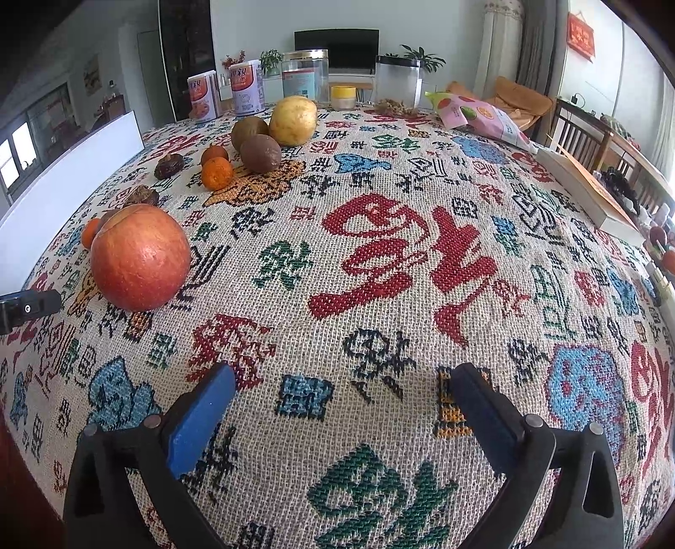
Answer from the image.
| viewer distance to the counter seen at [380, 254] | 15.9 cm |
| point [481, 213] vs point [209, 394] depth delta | 10.8 cm |
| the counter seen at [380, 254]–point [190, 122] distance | 63.1 cm |
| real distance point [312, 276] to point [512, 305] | 12.3 cm |
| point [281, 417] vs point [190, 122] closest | point [281, 417] |
